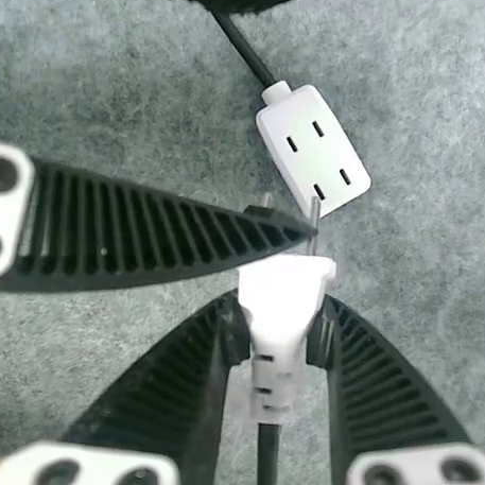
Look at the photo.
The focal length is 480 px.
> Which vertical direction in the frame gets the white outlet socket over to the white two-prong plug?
down
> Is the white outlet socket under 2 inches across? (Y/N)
Y
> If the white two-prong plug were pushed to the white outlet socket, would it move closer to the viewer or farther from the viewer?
farther
